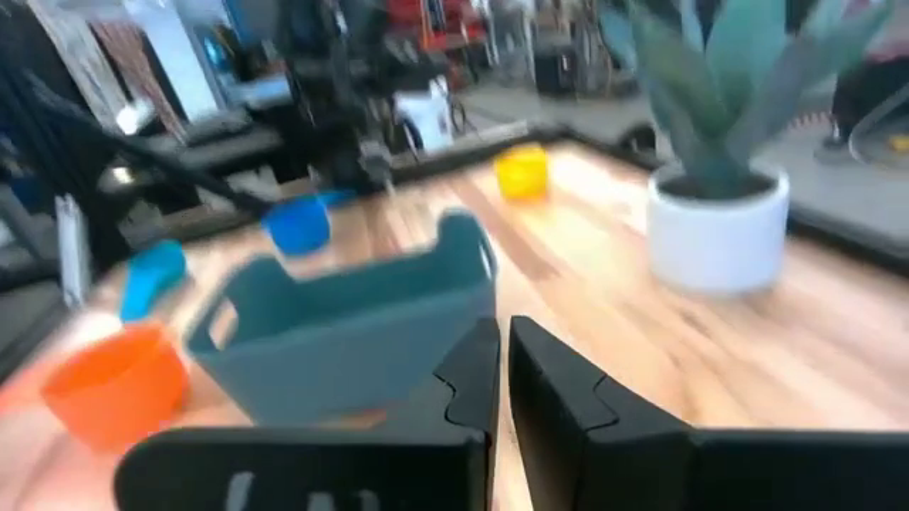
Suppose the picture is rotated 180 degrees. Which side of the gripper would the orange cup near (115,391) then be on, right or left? right
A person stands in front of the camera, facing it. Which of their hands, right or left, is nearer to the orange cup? right
